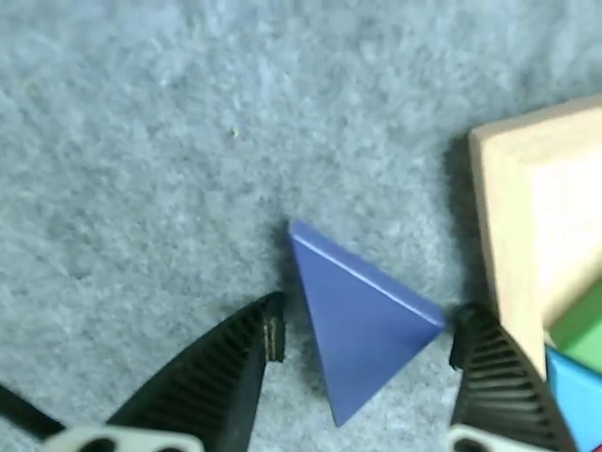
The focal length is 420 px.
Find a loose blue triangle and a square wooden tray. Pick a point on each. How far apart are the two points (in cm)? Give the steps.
Loose blue triangle: pixel (363, 316), depth: about 10.6 cm
Square wooden tray: pixel (527, 206), depth: about 9.3 cm
Offset in the image plane: about 4.3 cm
Depth offset = 10.6 - 9.3 = 1.3 cm
Distance = sqrt(offset in the image plane^2 + depth offset^2) = sqrt(4.3^2 + 1.3^2) = 4.5 cm
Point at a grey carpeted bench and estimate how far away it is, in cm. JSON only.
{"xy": [142, 140], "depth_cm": 9.7}
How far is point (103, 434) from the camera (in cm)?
7.0
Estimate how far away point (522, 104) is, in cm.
9.1
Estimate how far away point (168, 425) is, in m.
0.077
